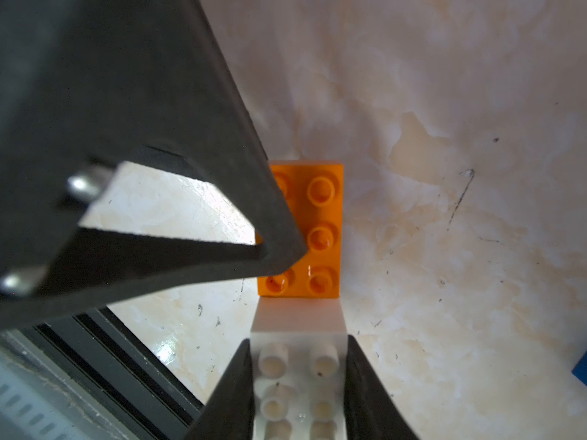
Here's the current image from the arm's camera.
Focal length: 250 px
9 cm — is the surface at (50, 414) closer than that to the camera? Return a boolean. false
Guess how far the surface at (160, 182) is from the lens. (in cm) A rough figure will do. Use a full sentence. From where the picture was taken, the surface at (160, 182) is about 14 cm away.
distance camera the orange brick @ (322, 228)
(in cm) A rough figure will do. Use a full sentence. The camera sees the orange brick @ (322, 228) at a depth of 8 cm.
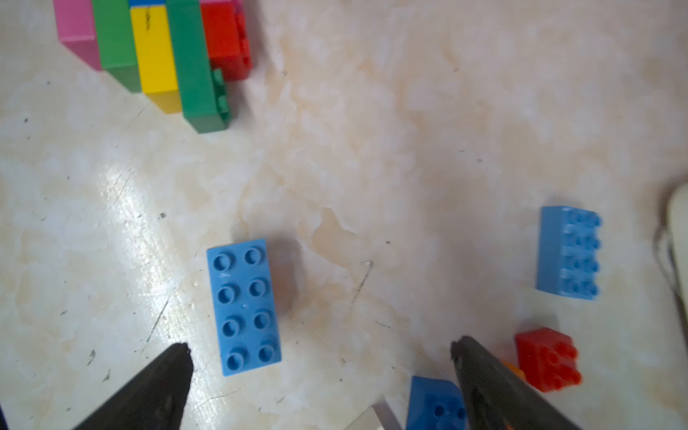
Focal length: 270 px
40 cm — is the red brick @ (547, 358) closer than that to the camera? Return a boolean. true
Guess how far the light blue brick @ (243, 308) is from the lens. (in cm) A rough figure will do. Use a full sentence. From where the picture was taken, the light blue brick @ (243, 308) is about 15 cm away.
distance camera the surface at (322, 381)
(in cm) A rough figure will do. Use a full sentence. The camera sees the surface at (322, 381) at a depth of 19 cm.
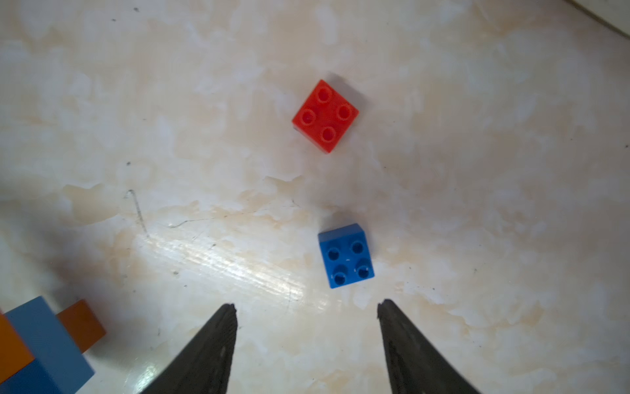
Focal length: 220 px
30 cm — is the blue brick @ (346, 255) closer than that to the camera? Return a boolean. true
Guess how far the red brick @ (326, 115) is from the lens. (in cm) A rough figure will do. Use a full sentence. From where the picture was taken, the red brick @ (326, 115) is about 14 cm away.
distance camera the surface at (99, 212)
(in cm) A rough figure will do. Use a full sentence. The camera sees the surface at (99, 212) at a depth of 17 cm.
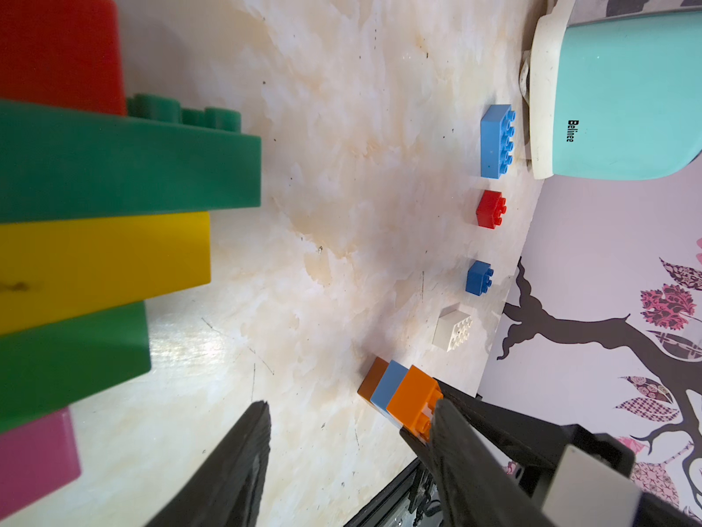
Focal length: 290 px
30 cm — is the surface at (251, 232) closer than that to the camera? Return a boolean. true
Guess how far the surface at (478, 148) is from the lens. (in cm) A rough figure will do. Use a full sentence. From where the picture was taken, the surface at (478, 148) is about 30 cm away.
distance camera the surface at (652, 299)
(in cm) A rough figure will do. Use a full sentence. The camera sees the surface at (652, 299) at a depth of 61 cm.
